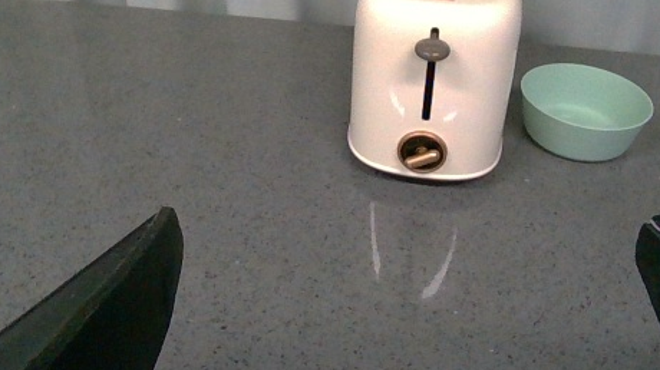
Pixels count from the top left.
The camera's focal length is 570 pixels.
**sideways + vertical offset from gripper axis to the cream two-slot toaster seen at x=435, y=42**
right by 4.7 centimeters; down by 8.5 centimeters

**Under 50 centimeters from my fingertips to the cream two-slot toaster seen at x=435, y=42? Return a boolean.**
true

